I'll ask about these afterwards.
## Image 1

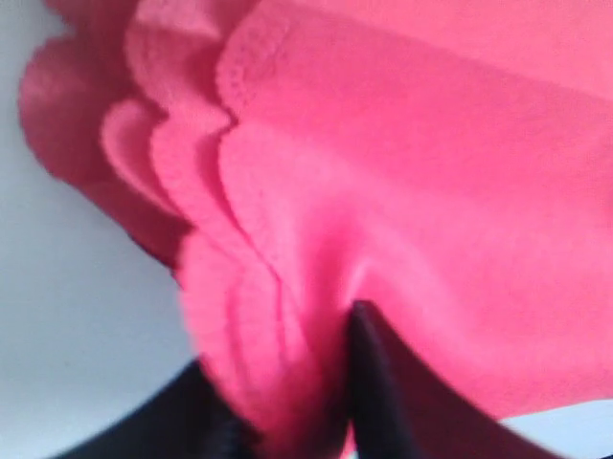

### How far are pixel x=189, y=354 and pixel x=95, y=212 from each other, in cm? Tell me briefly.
roughly 5.1 cm

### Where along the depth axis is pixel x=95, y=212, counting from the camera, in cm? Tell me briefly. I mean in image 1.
Close to 11.6 cm.

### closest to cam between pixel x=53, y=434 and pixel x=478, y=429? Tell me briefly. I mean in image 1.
Should be pixel x=478, y=429.

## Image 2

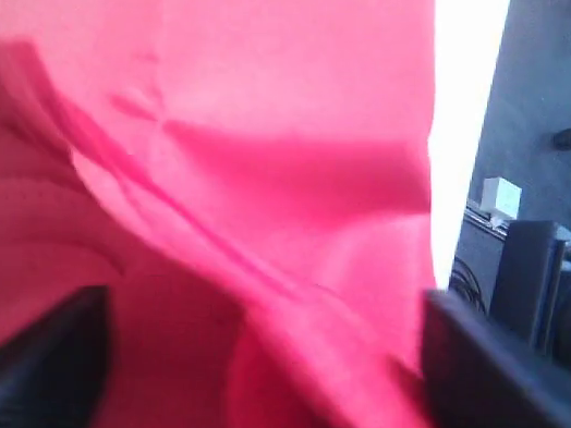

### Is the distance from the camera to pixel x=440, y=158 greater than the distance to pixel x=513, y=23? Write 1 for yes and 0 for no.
0

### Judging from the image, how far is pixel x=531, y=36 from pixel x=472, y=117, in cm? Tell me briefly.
About 158.6 cm, straight-line.

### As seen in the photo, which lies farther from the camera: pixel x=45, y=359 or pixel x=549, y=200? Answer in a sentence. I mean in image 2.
That would be pixel x=549, y=200.

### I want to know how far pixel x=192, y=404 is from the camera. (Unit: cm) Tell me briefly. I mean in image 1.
Looks like 7.2 cm.

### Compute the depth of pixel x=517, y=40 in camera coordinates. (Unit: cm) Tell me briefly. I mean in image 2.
Around 158.0 cm.

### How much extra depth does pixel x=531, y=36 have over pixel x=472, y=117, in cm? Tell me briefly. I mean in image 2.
136.5 cm, approximately.

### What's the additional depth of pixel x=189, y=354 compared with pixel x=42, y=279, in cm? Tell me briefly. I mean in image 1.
2.2 cm more distance.

